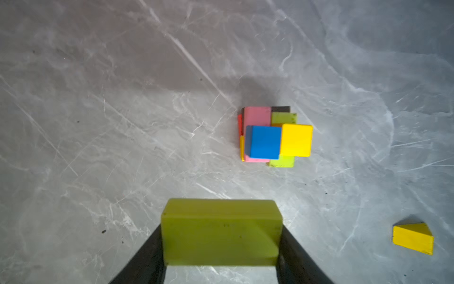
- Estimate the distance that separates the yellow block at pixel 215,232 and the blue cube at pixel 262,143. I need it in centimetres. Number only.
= 9.5
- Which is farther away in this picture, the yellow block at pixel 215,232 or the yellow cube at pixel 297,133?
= yellow cube
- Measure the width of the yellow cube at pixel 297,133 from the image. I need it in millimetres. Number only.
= 30
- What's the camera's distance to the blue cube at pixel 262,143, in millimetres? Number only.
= 154
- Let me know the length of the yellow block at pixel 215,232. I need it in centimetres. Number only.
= 6.1
